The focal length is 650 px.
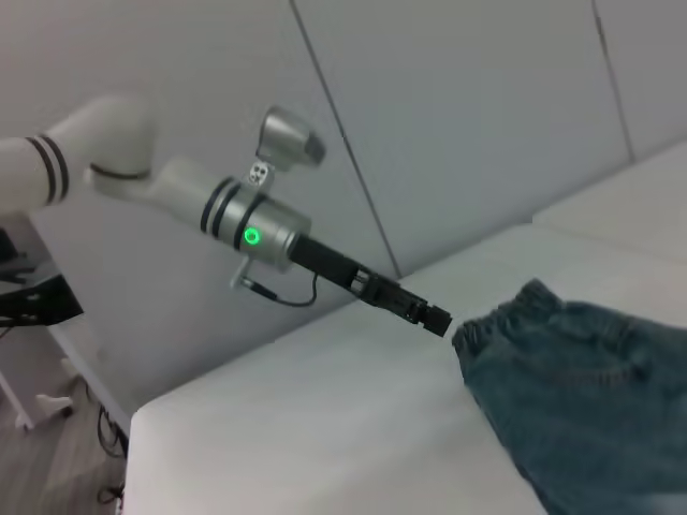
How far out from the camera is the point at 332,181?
854mm

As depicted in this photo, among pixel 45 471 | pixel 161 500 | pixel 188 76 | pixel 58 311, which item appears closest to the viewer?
pixel 161 500

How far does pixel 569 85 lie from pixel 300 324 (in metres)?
0.503

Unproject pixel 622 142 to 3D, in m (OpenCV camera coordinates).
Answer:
(0.400, -0.173, 0.967)

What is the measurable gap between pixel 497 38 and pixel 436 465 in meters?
0.587

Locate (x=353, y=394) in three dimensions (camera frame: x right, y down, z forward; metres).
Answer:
(0.003, 0.138, 0.667)

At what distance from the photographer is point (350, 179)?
2.823 ft

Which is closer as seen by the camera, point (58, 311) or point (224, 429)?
point (224, 429)

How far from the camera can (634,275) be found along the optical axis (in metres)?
0.675

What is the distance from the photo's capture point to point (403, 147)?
2.847 feet

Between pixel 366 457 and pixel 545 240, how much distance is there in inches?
16.83

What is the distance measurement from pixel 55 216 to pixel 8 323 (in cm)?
91.5

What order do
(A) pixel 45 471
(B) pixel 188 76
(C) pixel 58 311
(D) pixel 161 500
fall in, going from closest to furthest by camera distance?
(D) pixel 161 500, (B) pixel 188 76, (C) pixel 58 311, (A) pixel 45 471

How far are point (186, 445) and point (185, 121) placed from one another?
0.375 meters

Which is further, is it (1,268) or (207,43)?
(1,268)

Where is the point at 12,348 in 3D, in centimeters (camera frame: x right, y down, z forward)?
(-144.5, 37.9, 280.6)

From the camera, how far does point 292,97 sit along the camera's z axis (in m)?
0.811

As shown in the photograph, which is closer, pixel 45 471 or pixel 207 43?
pixel 207 43

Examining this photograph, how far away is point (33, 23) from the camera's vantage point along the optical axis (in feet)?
2.342

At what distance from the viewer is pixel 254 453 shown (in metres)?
0.633

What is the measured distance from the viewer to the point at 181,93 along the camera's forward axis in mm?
775

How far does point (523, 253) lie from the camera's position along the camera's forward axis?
0.838 m

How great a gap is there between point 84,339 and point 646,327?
1394 mm
